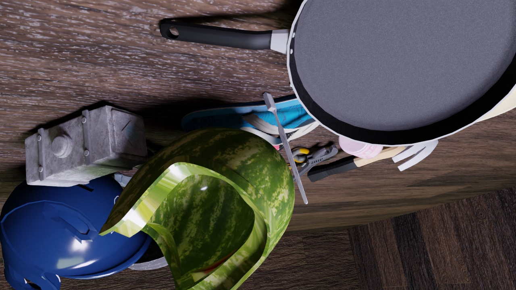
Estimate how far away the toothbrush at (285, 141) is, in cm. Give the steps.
Opposite edges: (266, 92), (305, 204)
Actual size across the view ≈ 16.5 cm
Size in pixels = √((305 − 266)² + (204 − 92)²) = 119 px
Focal length ≈ 370 px
Distance from the camera = focal length × actual size / size in pixels = 370 × 16.5 / 119 = 51.3 cm
